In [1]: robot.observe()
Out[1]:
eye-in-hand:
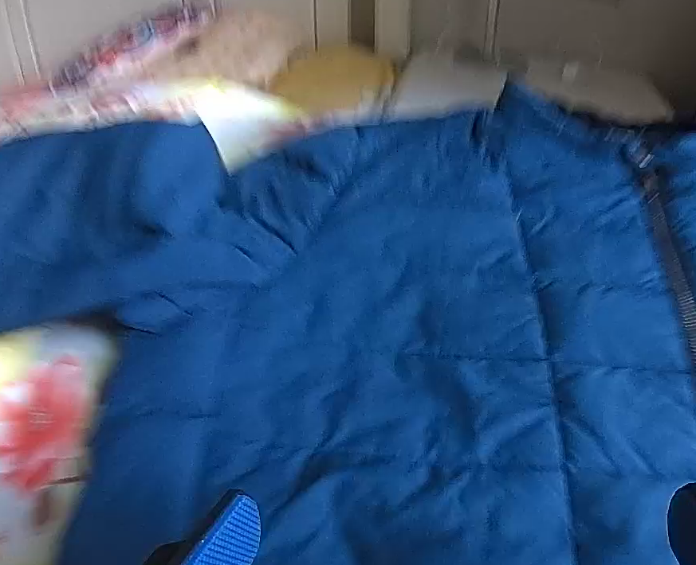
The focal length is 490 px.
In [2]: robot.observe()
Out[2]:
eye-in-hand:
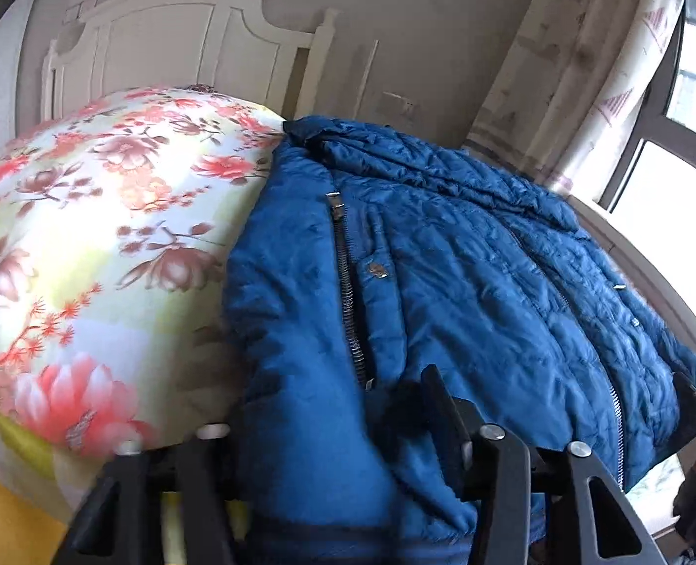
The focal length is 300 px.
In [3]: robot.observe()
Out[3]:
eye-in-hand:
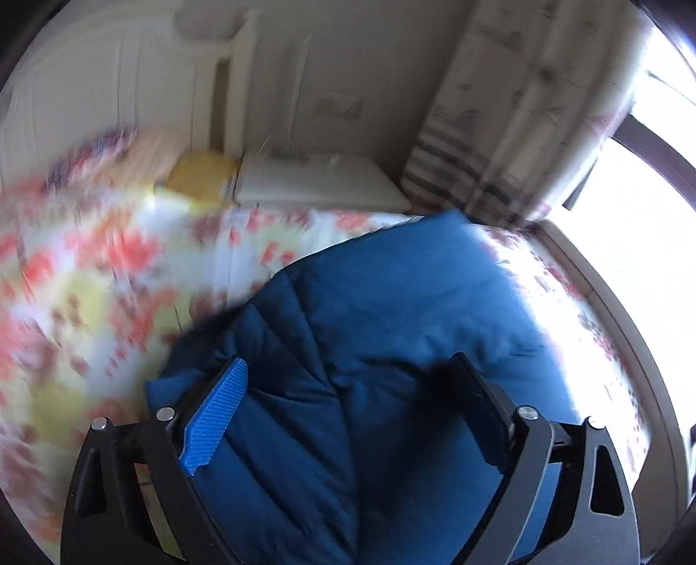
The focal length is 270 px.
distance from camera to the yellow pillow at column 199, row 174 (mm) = 657
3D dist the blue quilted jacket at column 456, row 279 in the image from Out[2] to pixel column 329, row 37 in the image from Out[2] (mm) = 1171
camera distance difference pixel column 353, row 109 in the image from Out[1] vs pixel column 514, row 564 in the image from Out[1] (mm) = 648
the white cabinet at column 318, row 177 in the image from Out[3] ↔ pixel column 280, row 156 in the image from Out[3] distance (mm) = 202
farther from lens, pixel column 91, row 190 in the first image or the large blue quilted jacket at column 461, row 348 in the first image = pixel column 91, row 190 in the first image
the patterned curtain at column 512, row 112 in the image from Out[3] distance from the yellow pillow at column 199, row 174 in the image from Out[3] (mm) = 924
